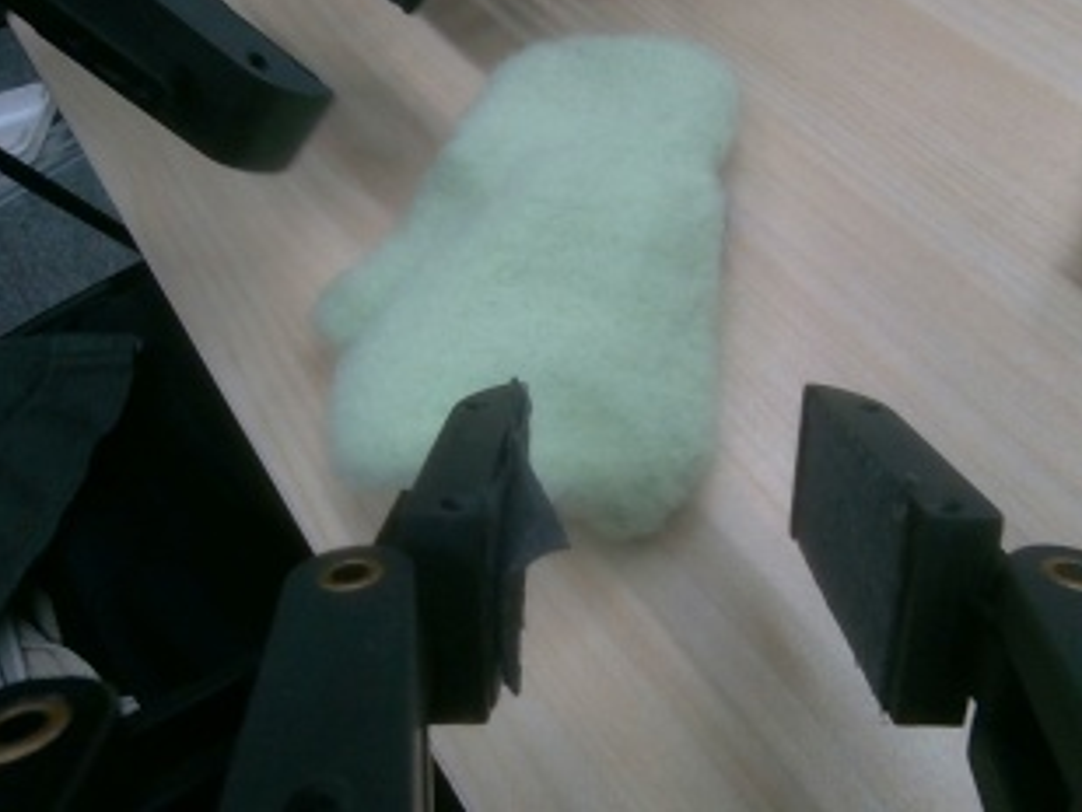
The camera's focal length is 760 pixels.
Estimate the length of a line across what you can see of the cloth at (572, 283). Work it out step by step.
Real size ≈ 7.9 cm
Endpoints: (347, 270), (724, 292)
Size in the image = √((724 - 347)² + (292 - 270)²) = 378 px
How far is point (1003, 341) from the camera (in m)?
0.147
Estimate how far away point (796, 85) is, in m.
0.185
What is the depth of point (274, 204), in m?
0.186
